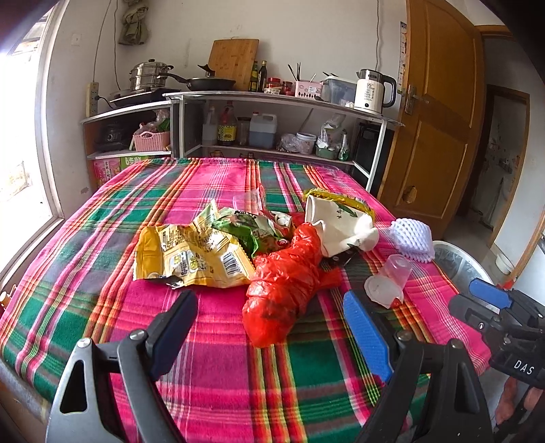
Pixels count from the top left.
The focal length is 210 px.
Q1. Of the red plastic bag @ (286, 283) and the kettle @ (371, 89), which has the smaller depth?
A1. The red plastic bag is in front.

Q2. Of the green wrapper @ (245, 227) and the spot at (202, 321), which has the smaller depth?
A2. The spot at (202, 321) is in front.

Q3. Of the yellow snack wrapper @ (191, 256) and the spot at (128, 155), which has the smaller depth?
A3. The yellow snack wrapper @ (191, 256) is in front.

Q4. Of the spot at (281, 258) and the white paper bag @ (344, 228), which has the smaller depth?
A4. The spot at (281, 258) is in front.

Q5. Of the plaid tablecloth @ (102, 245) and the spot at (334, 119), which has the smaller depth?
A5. The plaid tablecloth @ (102, 245) is in front.

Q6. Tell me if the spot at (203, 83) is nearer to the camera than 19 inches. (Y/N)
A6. N.

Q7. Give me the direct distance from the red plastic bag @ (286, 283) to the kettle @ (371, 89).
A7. Close to 41.1 inches.

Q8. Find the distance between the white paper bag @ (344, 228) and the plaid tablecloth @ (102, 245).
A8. I'd say 12.0 inches.

